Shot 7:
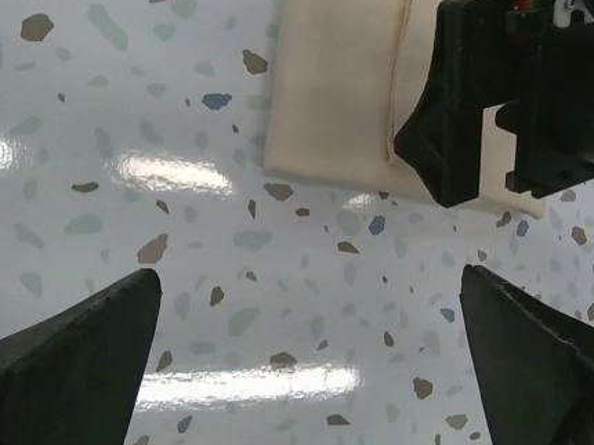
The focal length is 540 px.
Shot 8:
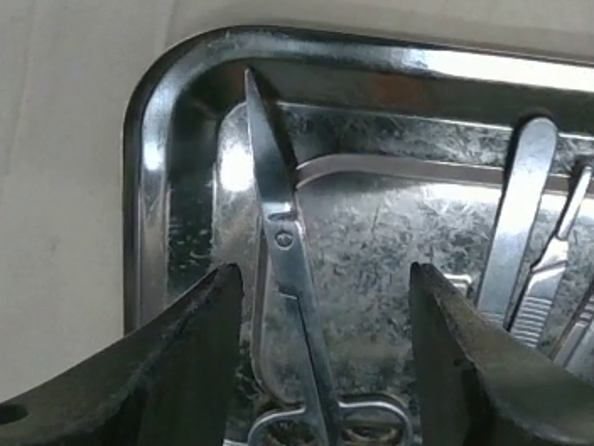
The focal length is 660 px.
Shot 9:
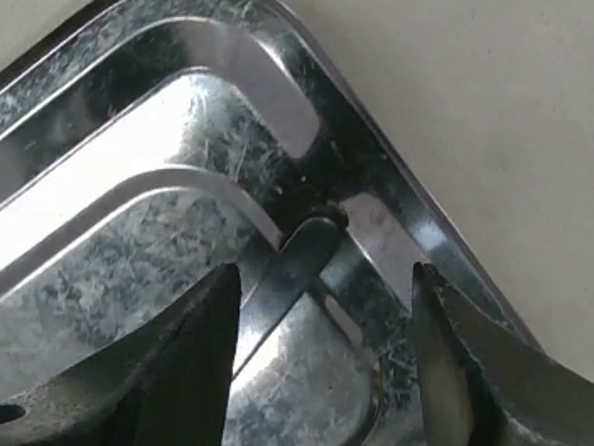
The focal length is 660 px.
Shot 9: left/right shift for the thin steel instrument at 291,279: Left 1.0 cm
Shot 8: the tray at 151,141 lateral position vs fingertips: Left 4.9 cm
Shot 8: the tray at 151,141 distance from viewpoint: 17.7 cm
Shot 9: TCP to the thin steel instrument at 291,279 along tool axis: 0.7 cm
